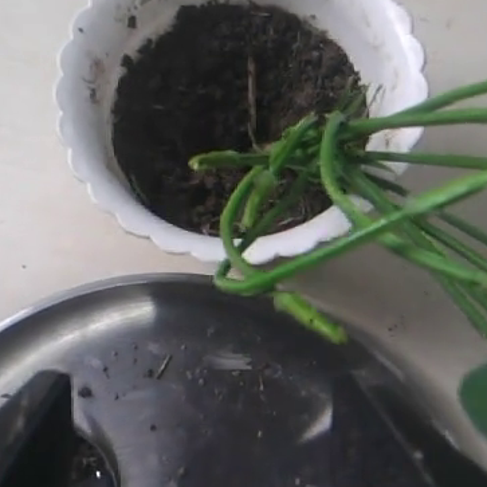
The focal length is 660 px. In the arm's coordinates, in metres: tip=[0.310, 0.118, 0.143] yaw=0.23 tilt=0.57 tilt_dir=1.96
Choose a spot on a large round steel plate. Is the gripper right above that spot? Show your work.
Large round steel plate: at (223, 337)
Spot straight below the gripper: (235, 397)
Gap right in the picture ≈ -0.005 m
Gap up in the picture ≈ 0.024 m
Picture right, in the arm's axes = (cos(yaw), sin(yaw)) = (cos(0.23), sin(0.23)) = (0.974, 0.228)
Picture up, in the arm's axes = (-sin(yaw), cos(yaw)) = (-0.228, 0.974)
Move = gap right × picture right + gap up × picture up = -0.005 × (0.974, 0.228) + 0.024 × (-0.228, 0.974) = (-0.010, 0.022) m
New position = tip + move = (0.310, 0.118) + (-0.010, 0.022) = (0.300, 0.140) m
Length of the move = √((-0.010)² + 0.022²) = 0.024 m
Lined up (within 0.02 m)? 0.024 ≥ 0.02, so no
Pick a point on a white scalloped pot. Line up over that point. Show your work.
White scalloped pot: at (86, 97)
Spot straight below the gripper: (235, 397)
Gap right in the picture ≈ -0.046 m
Gap up in the picture ≈ 0.097 m
Picture right, in the arm's axes = (cos(yaw), sin(yaw)) = (cos(0.23), sin(0.23)) = (0.974, 0.228)
Picture up, in the arm's axes = (-sin(yaw), cos(yaw)) = (-0.228, 0.974)
Move = gap right × picture right + gap up × picture up = -0.046 × (0.974, 0.228) + 0.097 × (-0.228, 0.974) = (-0.067, 0.084) m
New position = tip + move = (0.310, 0.118) + (-0.067, 0.084) = (0.243, 0.202) m
Length of the move = √((-0.067)² + 0.084²) = 0.107 m
Lined up before moving (within 0.02 m)? 0.107 ≥ 0.02, so no
